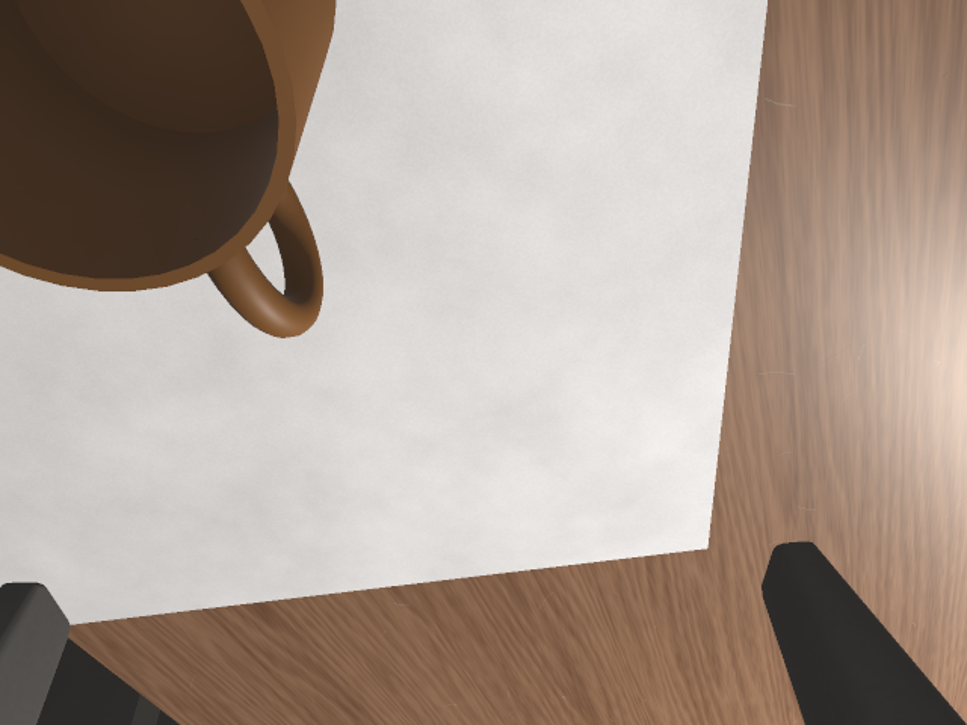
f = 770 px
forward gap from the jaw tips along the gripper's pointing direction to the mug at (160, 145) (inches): 5.1
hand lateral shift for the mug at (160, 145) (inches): 2.7 to the left
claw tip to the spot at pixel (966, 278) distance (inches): 9.4
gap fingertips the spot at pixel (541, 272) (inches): 6.2
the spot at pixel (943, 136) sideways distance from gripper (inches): 5.9 to the right
